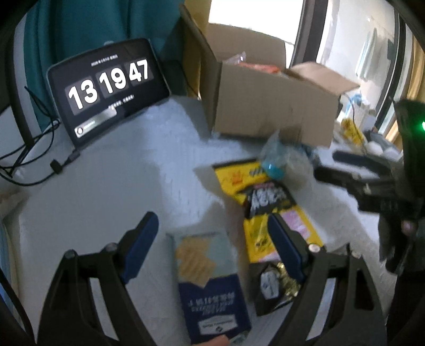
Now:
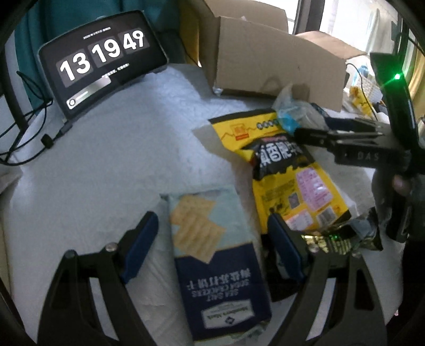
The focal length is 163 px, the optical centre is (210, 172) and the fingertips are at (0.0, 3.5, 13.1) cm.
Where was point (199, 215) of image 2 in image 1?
[197, 252]
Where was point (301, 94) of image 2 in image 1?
[293, 135]
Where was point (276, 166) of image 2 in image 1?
[263, 209]
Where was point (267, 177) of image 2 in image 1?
[256, 217]
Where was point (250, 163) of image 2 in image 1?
[243, 205]
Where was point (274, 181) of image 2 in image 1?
[261, 220]
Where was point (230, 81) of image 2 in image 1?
[228, 125]
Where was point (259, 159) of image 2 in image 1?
[250, 203]
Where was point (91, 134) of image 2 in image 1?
[99, 167]
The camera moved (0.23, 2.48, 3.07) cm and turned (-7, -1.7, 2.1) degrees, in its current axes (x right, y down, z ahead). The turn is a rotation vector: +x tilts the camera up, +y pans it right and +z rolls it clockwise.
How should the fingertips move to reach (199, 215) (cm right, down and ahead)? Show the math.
Same point in image 1: (197, 252)
Lens distortion: too large to triangulate
Estimated depth ≈ 10.7 cm
Right of the camera = (x − centre x) × depth / focal length = (199 − 210) × 10.7 / 163 = -0.7 cm
Down from the camera = (y − centre y) × depth / focal length = (215 − 172) × 10.7 / 163 = 2.8 cm
Offset = (right, down, depth) − fingertips = (-0.7, 2.8, 10.7) − (0.0, 3.5, 13.1) = (-0.7, -0.7, -2.4) cm
Would closing now pinch that exact spot? maybe
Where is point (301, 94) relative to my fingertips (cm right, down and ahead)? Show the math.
Same point in image 1: (293, 135)
Lens distortion: too large to triangulate
Estimated depth ≈ 21.3 cm
Right of the camera ≈ 14.8 cm
Down from the camera ≈ -12.6 cm
Offset = (right, down, depth) − fingertips = (14.8, -12.6, 21.3) − (0.0, 3.5, 13.1) = (14.8, -16.1, 8.2) cm
Would closing now pinch that exact spot? no
